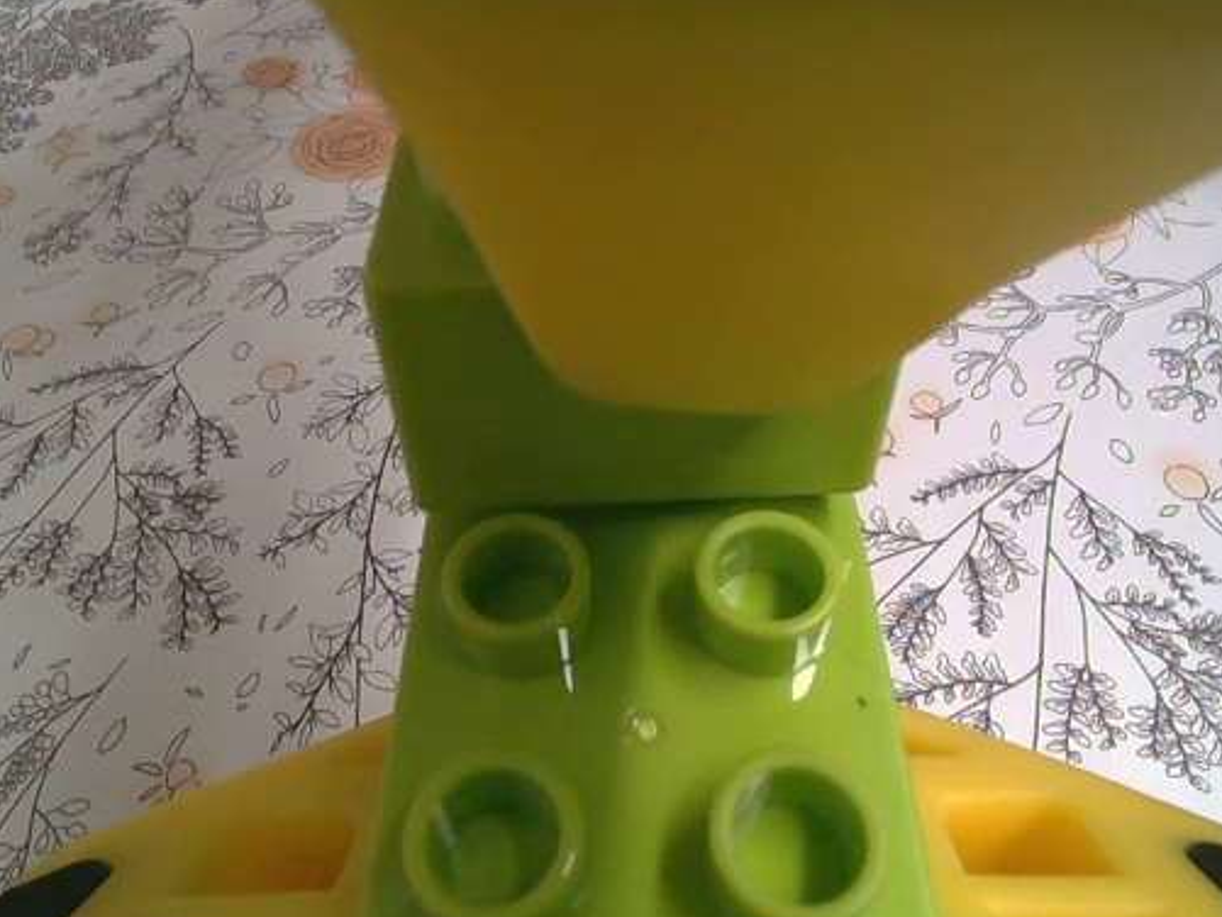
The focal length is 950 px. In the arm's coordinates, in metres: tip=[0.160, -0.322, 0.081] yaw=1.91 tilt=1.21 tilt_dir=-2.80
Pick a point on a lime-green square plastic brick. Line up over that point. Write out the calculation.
Lime-green square plastic brick: at (647, 779)
Going straight down, the gripper lands at: (643, 749)
Offset right in the picture ≈ 0.001 m
Offset up in the picture ≈ -0.017 m
Picture right, in the arm's axes = (cos(yaw), sin(yaw)) = (cos(1.91), sin(1.91)) = (-0.333, 0.943)
Picture up, in the arm's axes = (-sin(yaw), cos(yaw)) = (-0.943, -0.333)
Move = offset right × picture right + offset up × picture up = 0.001 × (-0.333, 0.943) + (-0.017) × (-0.943, -0.333) = (0.016, 0.007) m
Goal = tip + move = (0.160, -0.322) + (0.016, 0.007) = (0.176, -0.315) m
Distance to move = √(0.016² + 0.007²) = 0.017 m
Lined up before the move (within 0.02 m)? 0.017 < 0.02, so yes
